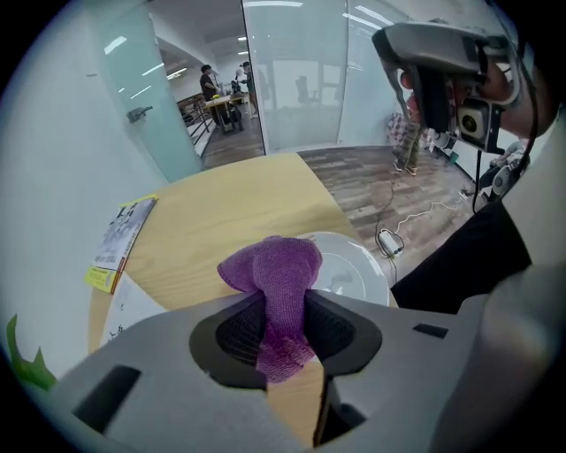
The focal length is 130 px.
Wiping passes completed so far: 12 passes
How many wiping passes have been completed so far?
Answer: A total of 12 passes have been completed so far.
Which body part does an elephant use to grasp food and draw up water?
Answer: An elephant uses its trunk to grasp food and draw up water.
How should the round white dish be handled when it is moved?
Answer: It should be held securely by its rim and set down gently to avoid chipping or dropping it.
Say the depth of the surface at column 402, row 276. In cm, please. Answer in JSON.
Answer: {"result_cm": 78.2}
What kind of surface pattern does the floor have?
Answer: A wood-plank pattern
Guess how far the wooden table at column 231, row 208 is from the lens. In cm, please. Answer in JSON.
Answer: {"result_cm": 24.0}
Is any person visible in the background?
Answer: Yes, there is.
What is the distance between the camera and the white plate at column 351, row 266 (cm)? Answer in JSON.
Answer: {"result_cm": 15.8}
